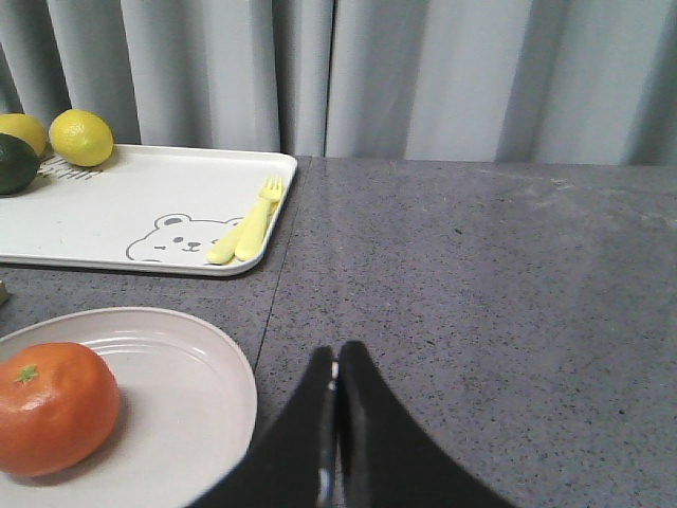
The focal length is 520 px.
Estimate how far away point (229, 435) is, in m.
0.305
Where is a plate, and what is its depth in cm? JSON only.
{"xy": [184, 428], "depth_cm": 31.6}
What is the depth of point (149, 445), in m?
0.307
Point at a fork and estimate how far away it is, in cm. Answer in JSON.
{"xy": [250, 242], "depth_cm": 47.8}
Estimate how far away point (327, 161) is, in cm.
69.0
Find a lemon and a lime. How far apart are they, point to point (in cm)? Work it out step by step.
Lemon: pixel (80, 137), depth ≈ 60.1 cm
Lime: pixel (19, 163), depth ≈ 55.6 cm
Gap in the image plane ≈ 5.6 cm
Depth gap = 60.1 − 55.6 = 4.5 cm
Distance = √(gap in the image plane² + depth gap²) = √(5.6² + 4.5²) = 7.2 cm
